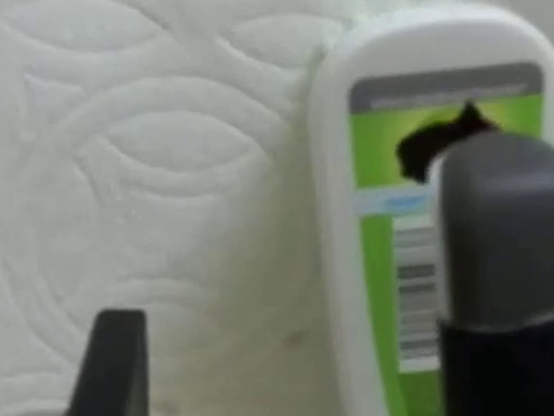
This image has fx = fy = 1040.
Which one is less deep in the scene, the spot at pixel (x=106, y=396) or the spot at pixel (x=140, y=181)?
The spot at pixel (x=106, y=396)
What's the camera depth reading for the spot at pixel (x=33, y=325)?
19.1 cm
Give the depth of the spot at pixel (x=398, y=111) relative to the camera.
15.8 cm
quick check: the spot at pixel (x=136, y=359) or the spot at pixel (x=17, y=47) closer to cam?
The spot at pixel (x=136, y=359)
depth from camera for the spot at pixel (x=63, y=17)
17.6 cm
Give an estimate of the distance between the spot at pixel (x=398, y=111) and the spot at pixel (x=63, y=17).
6.0 cm
